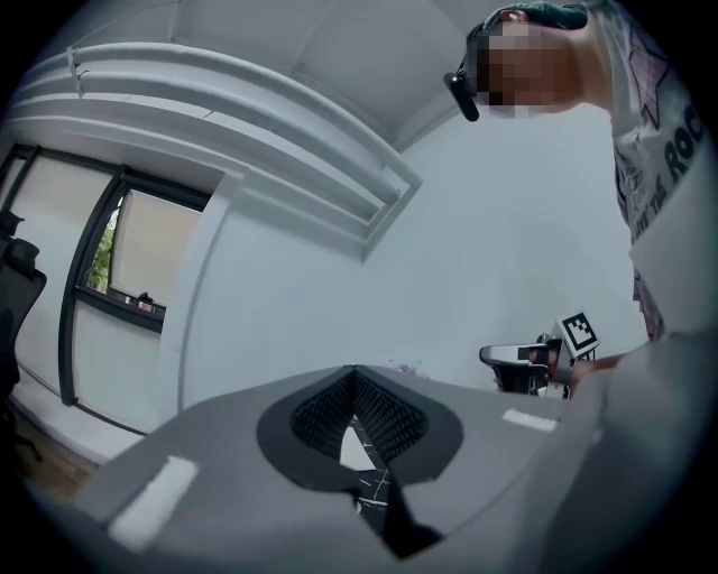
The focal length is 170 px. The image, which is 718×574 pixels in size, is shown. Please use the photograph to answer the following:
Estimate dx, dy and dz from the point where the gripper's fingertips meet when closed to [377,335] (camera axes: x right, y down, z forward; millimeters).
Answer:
(109, 244, 836)

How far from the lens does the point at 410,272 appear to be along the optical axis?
35.03 inches

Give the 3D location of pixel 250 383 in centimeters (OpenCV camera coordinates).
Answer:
(-54.3, 51.1, 70.8)

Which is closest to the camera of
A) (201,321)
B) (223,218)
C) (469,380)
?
(469,380)

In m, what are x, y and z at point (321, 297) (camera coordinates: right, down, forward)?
(-0.222, 0.083, 1.034)

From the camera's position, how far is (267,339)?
808 mm

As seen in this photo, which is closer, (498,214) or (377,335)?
(498,214)

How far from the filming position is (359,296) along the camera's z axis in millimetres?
1193

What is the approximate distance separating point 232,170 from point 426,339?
1.373 m

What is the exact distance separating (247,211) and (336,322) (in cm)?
86.2

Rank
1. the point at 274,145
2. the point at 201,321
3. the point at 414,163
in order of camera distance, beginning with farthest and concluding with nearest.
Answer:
the point at 414,163 → the point at 274,145 → the point at 201,321

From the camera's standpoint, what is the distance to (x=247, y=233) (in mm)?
819

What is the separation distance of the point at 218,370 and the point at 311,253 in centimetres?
82.9

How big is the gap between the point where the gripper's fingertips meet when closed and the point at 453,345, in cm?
64.4

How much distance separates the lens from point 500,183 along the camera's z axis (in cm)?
56.6

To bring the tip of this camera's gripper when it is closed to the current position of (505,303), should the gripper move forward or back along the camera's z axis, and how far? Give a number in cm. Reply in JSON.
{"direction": "forward", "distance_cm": 37.6}

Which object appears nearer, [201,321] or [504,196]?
[504,196]

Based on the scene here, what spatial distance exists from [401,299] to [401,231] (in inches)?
17.74

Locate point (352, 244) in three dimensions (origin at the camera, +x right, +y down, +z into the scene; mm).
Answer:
(-33, -297, 1249)

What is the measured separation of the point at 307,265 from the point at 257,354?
1.913ft

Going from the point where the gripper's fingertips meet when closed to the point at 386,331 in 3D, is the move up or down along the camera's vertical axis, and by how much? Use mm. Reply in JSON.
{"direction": "down", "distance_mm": 206}

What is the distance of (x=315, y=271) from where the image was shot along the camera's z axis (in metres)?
1.038

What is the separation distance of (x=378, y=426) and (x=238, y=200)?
115.0 centimetres

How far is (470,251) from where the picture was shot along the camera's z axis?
0.643m

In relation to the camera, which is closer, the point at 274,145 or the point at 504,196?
the point at 504,196

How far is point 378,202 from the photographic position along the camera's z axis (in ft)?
4.158

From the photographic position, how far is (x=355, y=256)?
124.8cm
